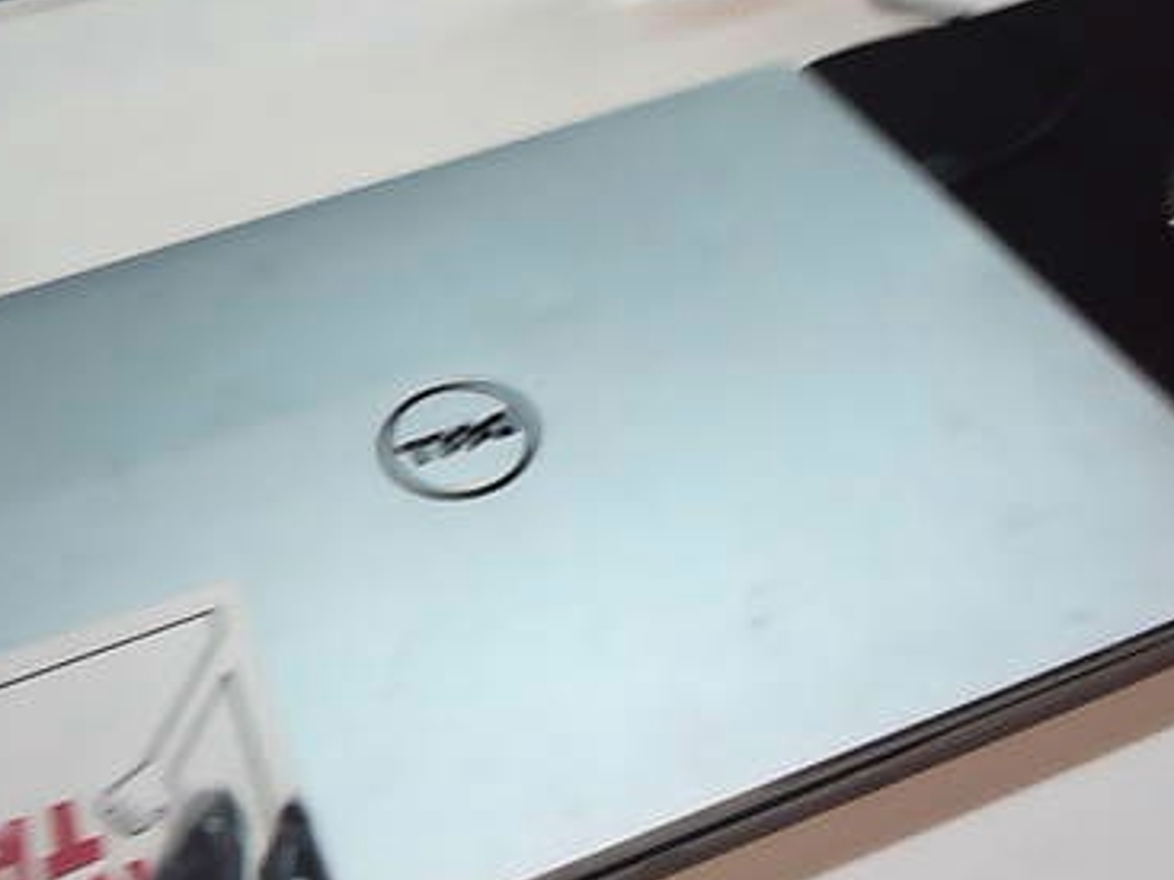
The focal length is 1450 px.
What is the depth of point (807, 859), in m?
0.30
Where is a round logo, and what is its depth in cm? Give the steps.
Location: (455, 440)
Edges: (379, 440), (539, 440)
Size in pixels = 539 − 379 = 160 px
Actual size ≈ 4.1 cm
Depth = focal length × actual size ÷ size in pixels = 1450 × 4.1 ÷ 160 = 37.2 cm
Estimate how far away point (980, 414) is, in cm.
36.0
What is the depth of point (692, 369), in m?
0.38
